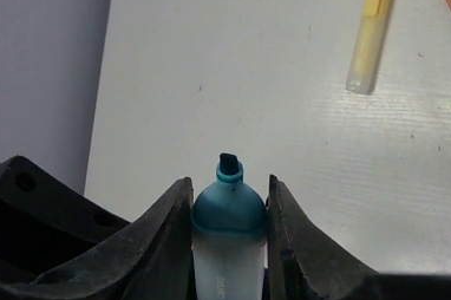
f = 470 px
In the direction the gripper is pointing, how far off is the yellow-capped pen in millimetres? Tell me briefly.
297 mm.
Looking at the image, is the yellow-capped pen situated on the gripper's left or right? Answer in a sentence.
It's right for the yellow-capped pen.
